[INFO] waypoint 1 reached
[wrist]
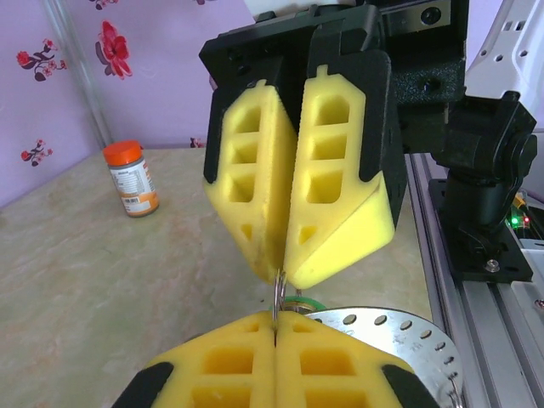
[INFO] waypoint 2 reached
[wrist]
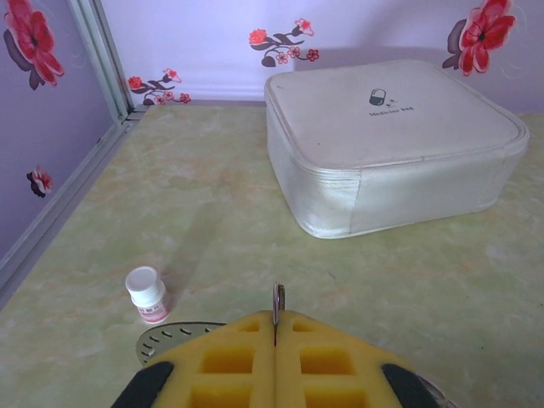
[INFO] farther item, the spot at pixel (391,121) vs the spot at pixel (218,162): spot at pixel (218,162)
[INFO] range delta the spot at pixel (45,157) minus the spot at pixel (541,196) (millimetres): 69
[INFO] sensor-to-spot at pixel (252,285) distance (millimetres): 323
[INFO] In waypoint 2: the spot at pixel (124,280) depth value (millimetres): 329
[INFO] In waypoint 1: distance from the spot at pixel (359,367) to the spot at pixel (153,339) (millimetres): 301
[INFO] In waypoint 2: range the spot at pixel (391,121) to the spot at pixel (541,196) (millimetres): 220
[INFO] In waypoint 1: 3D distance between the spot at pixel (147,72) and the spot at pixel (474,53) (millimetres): 661
